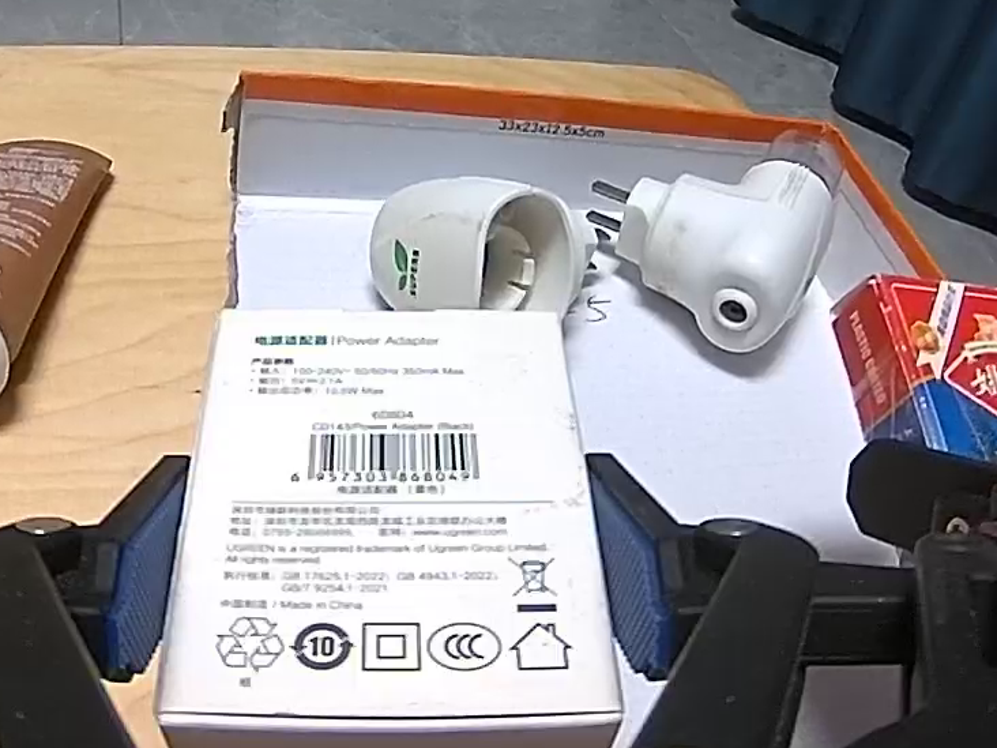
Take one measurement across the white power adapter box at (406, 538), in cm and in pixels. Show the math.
Real size ≈ 5.2 cm
Endpoints: (182, 532), (597, 544)
Size in pixels = sqrt((597 - 182)^2 + (544 - 532)^2) = 415 px
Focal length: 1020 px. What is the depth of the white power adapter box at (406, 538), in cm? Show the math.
Depth = focal length * real size / size in pixels = 1020 * 5.2 / 415 = 12.8 cm
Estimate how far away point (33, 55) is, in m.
0.41
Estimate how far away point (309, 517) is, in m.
0.12
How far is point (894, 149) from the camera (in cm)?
131.1
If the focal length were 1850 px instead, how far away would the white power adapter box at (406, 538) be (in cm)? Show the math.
Depth = focal length * real size / size in pixels = 1850 * 5.2 / 415 = 23.2 cm
